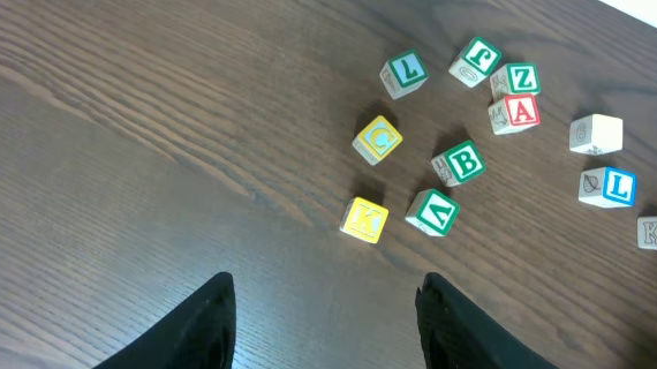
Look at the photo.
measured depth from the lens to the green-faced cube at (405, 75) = 33.4 cm
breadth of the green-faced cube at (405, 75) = 3.9 cm
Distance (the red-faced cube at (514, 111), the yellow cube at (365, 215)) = 16.8 cm
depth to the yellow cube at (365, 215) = 30.9 cm
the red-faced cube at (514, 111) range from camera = 33.9 cm
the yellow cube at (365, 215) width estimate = 3.2 cm
